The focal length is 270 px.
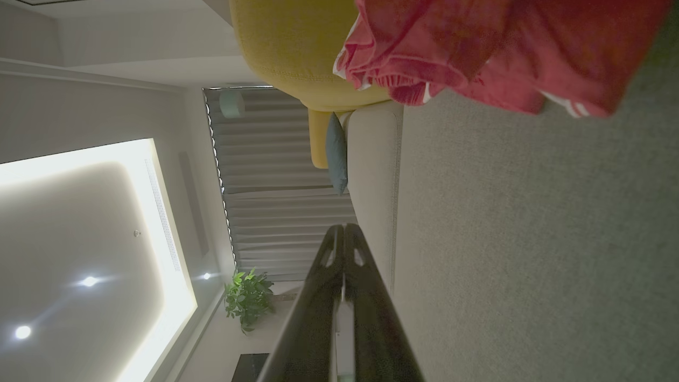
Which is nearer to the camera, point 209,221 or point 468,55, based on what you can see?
point 468,55

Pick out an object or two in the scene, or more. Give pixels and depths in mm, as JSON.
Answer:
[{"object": "garment", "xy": [497, 50], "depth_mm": 104}]

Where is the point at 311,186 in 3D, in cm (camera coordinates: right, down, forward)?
(-42.3, -6.1, 402.1)

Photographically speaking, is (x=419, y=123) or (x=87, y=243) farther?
(x=87, y=243)

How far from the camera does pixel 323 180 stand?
3.992 m

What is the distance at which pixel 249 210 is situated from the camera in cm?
405.4

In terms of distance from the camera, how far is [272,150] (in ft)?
12.644

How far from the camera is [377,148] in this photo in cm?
73.4

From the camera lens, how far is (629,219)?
3.93 inches

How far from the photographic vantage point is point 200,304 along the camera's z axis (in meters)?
3.752

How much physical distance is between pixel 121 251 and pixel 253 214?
1815 mm

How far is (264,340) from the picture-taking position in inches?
126.83

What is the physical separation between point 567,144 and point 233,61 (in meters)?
2.175

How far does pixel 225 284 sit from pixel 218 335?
3.863ft

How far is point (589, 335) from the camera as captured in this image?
0.114 meters

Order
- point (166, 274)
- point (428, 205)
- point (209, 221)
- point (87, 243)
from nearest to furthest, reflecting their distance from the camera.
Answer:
point (428, 205)
point (87, 243)
point (166, 274)
point (209, 221)

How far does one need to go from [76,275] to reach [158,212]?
111.1 centimetres

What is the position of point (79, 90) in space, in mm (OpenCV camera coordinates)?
(-2042, -794, 2063)
